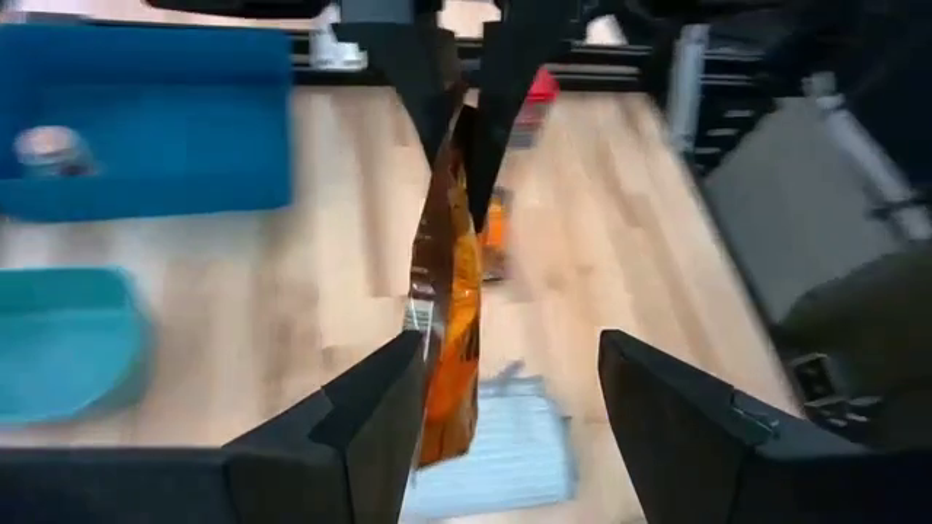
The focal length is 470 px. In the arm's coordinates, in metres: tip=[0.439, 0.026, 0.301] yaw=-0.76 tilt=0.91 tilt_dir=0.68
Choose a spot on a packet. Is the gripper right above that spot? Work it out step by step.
Packet: pixel (441, 313)
Spot straight below the gripper: (470, 415)
Gap right in the image ≈ -0.013 m
Gap up in the image ≈ 0.022 m
Image right, in the arm's axes = (cos(yaw), sin(yaw)) = (cos(-0.76), sin(-0.76)) = (0.725, -0.689)
Image up, in the arm's axes = (-sin(yaw), cos(yaw)) = (0.689, 0.725)
Move = gap right × image right + gap up × image up = -0.013 × (0.725, -0.689) + 0.022 × (0.689, 0.725) = (0.006, 0.025) m
New position = tip + move = (0.439, 0.026) + (0.006, 0.025) = (0.445, 0.051) m
Distance to move = √(0.006² + 0.025²) = 0.026 m
Lined up (within 0.02 m)? 0.026 ≥ 0.02, so no
